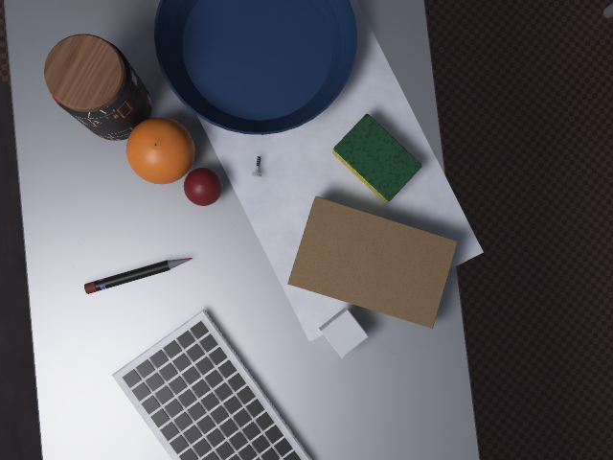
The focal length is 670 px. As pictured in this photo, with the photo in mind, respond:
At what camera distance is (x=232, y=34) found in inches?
33.26

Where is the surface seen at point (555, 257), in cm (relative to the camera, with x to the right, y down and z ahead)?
(62.9, 6.9, 168.0)

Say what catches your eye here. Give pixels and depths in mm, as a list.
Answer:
- marker (132,275): 811 mm
- box (373,262): 793 mm
- ball (203,186): 789 mm
- sponge (376,158): 817 mm

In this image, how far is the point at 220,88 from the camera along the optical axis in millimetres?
840

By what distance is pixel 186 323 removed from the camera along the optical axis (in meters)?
0.809

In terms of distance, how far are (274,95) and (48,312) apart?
0.377 meters

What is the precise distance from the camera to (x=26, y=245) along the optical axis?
82.0 centimetres

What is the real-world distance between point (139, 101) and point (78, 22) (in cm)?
16.4

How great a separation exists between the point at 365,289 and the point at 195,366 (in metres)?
0.220

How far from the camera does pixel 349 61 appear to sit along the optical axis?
2.667 ft

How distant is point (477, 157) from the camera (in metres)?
1.688

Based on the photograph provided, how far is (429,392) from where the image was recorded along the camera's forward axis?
0.831 m

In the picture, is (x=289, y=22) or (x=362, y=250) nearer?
(x=362, y=250)

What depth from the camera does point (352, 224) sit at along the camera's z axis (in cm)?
79.5

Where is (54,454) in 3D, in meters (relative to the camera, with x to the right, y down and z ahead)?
(-0.295, 0.263, 0.805)

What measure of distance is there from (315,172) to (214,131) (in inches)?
5.30

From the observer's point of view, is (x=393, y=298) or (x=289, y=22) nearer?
(x=393, y=298)
